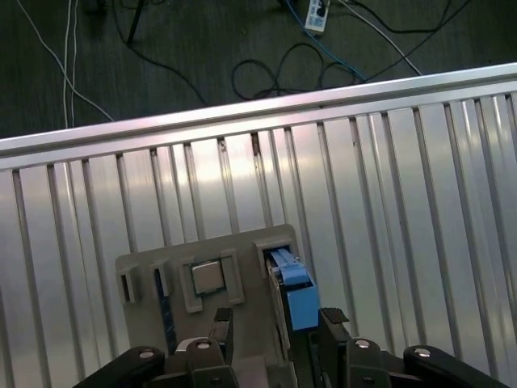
the square silver chip seen at x=208, y=279 grasp width: 3.1 cm.
